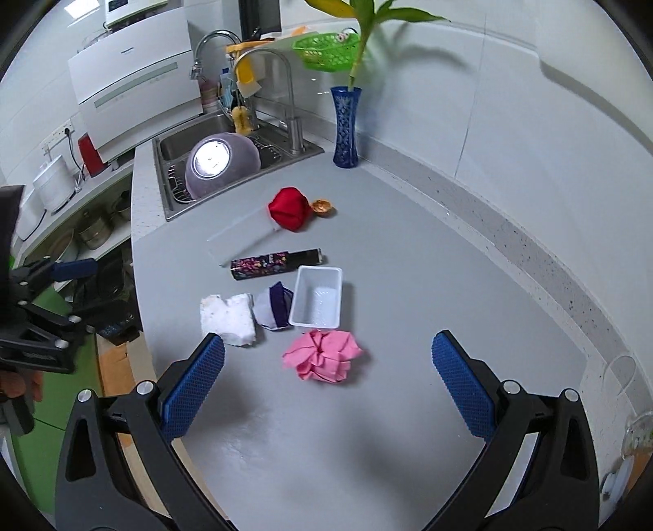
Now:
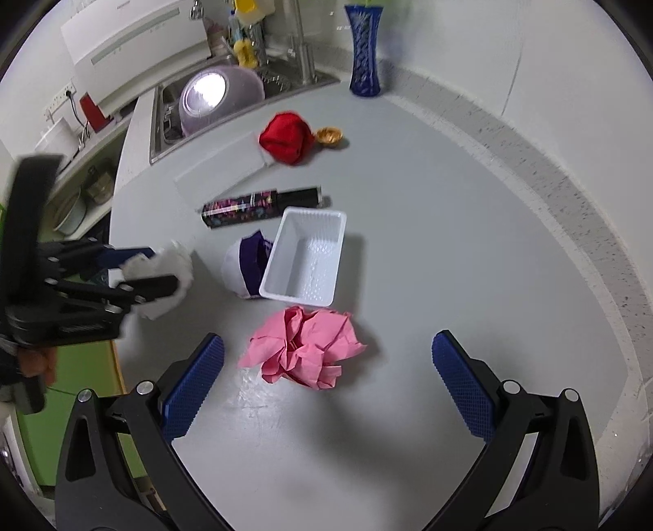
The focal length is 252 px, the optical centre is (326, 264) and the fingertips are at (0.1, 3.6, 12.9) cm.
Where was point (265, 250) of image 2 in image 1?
[284, 295]
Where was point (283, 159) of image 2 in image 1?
[288, 227]
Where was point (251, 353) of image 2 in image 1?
[289, 361]
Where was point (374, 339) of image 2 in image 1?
[367, 350]
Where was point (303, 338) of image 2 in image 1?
[323, 347]
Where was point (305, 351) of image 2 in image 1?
[327, 353]
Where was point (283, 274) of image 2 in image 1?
[300, 311]
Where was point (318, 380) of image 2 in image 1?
[336, 372]
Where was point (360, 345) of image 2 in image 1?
[360, 350]
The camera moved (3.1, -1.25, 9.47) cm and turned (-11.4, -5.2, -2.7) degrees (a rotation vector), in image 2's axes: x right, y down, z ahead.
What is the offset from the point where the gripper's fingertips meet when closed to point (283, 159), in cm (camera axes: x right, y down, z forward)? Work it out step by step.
Match in image 1: (288, 227)
Lens distortion: too large to triangulate
Depth by eye ≈ 27.8 cm
Right of the camera ≈ -5.1 cm
Down from the camera ≈ -12.5 cm
Offset = (right, down, depth) - fingertips = (-5.1, -12.5, 27.8) - (0.1, 3.6, 12.9) = (-5.2, -16.1, 14.9) cm
Between the fingers? no
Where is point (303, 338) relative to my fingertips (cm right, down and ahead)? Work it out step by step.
Match in image 1: (323, 347)
Lens distortion: small
With the camera's turn undone = (323, 347) rotated by (11.4, 5.2, 2.7) degrees = (343, 295)
Disparity in y = 295 - 338 = -43 px
Pixels from centre = 295 - 264 = 31 px
Depth = (focal length × move down - pixels from centre × move ahead) / disparity = (252 × (-1.25) - 31 × 9.47) / (-43) = (-315 - 293.57) / (-43) = -608.57 / (-43) = 14.2 cm
Right of the camera = (x - centre x) × depth / focal length = (303 - 326) × 14.2 / 252 = -1.3 cm
Down from the camera = (y - centre y) × depth / focal length = (338 - 264) × 14.2 / 252 = 4.2 cm
Offset = (right, down, depth) - fingertips = (-1.3, 4.2, 14.2) - (0.1, 3.6, 12.9) = (-1.4, 0.6, 1.3) cm
Between the fingers? maybe
